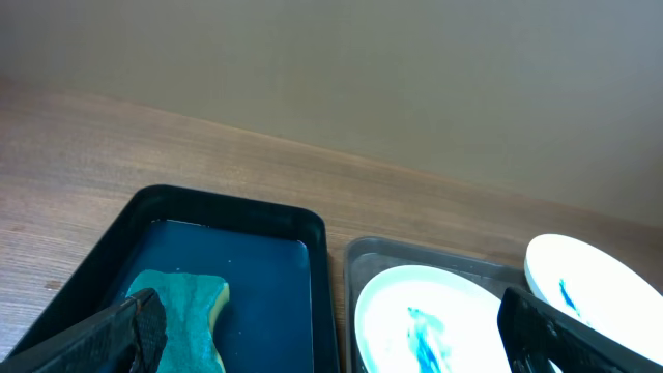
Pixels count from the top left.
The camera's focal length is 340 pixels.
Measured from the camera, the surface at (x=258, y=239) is 36.2 cm away.
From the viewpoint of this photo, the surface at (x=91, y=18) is 50.8 cm away.
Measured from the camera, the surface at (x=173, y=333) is 21.9 cm away.
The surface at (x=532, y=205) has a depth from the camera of 64.9 cm.
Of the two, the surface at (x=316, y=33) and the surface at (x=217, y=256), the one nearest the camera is the surface at (x=217, y=256).
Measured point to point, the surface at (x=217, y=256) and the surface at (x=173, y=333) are 11.3 cm apart.
